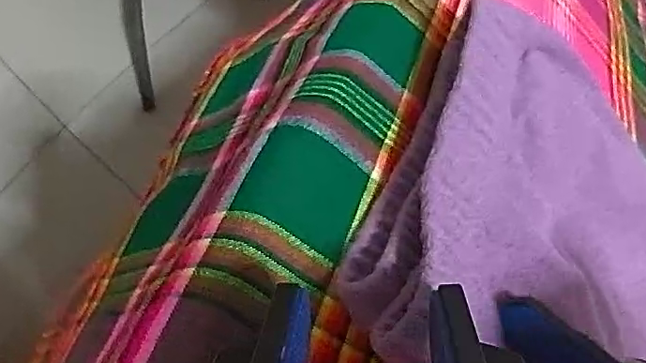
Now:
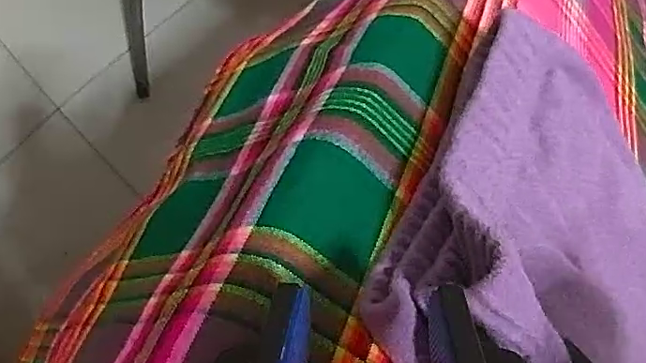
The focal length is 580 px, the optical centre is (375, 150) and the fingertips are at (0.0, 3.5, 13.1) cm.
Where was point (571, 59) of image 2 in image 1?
[550, 39]
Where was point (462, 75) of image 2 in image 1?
[441, 60]
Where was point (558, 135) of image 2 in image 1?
[542, 116]
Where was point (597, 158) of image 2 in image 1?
[586, 136]
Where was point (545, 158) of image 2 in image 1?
[531, 141]
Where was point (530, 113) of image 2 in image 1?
[511, 96]
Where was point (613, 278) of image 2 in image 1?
[612, 257]
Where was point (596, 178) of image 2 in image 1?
[587, 156]
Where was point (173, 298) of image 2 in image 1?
[155, 285]
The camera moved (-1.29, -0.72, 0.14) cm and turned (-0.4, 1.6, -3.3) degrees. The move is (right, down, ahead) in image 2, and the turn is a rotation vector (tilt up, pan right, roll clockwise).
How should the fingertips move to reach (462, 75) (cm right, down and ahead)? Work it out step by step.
Same point in image 1: (441, 60)
Lens distortion: small
With the camera's turn undone = (441, 60) rotated by (0.4, -1.6, 3.3) degrees = (430, 60)
Parallax in x = 430 - 462 = -32 px
Pixels from centre = 430 - 375 = 55 px
Depth = (focal length * move right - pixels from centre * move ahead) / parallax = (580 * (-1.29) - 55 * 0.14) / (-32) = (-748.2 - 7.7) / (-32) = -755.9 / (-32) = 23.6 cm
Right of the camera = (x - centre x) * depth / focal length = (462 - 375) * 23.6 / 580 = 3.5 cm
Down from the camera = (y - centre y) * depth / focal length = (75 - 150) * 23.6 / 580 = -3.1 cm
From the fingertips = (right, down, depth) - fingertips = (3.5, -3.1, 23.6) - (0.0, 3.5, 13.1) = (3.5, -6.6, 10.5) cm
Between the fingers? no
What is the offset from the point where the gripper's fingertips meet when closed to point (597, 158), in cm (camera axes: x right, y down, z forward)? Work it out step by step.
Same point in image 1: (586, 136)
Lens distortion: too large to triangulate
Depth: about 22.3 cm
Right of the camera: about 9.0 cm
Down from the camera: about 0.3 cm
From the fingertips = (right, down, depth) - fingertips = (9.0, 0.3, 22.3) - (0.0, 3.5, 13.1) = (9.0, -3.2, 9.2) cm
Between the fingers? no
